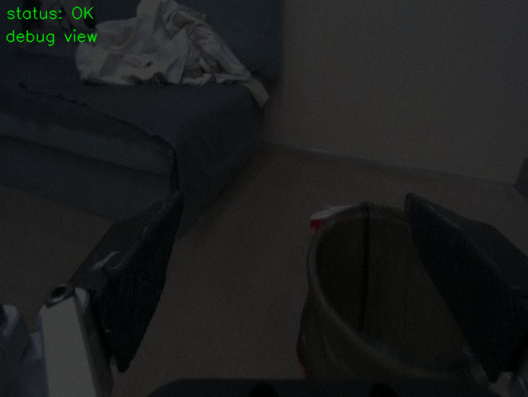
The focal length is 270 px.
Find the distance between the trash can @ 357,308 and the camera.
0.509 meters
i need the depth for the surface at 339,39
1.171 meters
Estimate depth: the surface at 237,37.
1.129 meters
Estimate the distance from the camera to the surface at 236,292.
0.669 meters
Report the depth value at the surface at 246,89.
1.044 meters
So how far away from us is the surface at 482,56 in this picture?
1.059 meters
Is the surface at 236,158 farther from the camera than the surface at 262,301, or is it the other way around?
the surface at 236,158
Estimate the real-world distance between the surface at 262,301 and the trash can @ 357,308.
0.235 meters
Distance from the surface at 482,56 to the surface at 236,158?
1.012 meters
